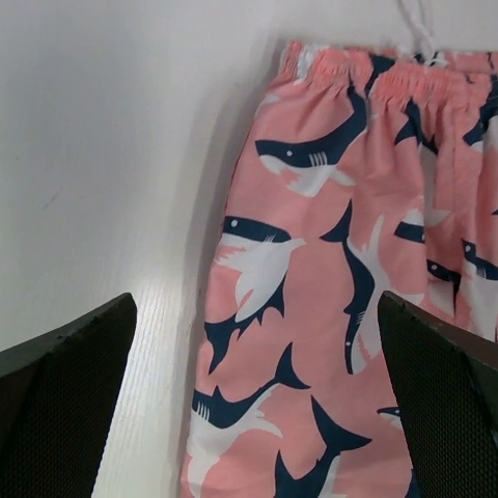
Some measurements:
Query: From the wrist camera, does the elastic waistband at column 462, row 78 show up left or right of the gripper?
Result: right
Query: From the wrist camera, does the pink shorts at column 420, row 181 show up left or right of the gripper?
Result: right
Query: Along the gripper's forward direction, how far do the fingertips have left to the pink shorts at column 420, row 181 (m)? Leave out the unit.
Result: 0.161
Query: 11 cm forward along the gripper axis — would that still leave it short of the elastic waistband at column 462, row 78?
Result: yes
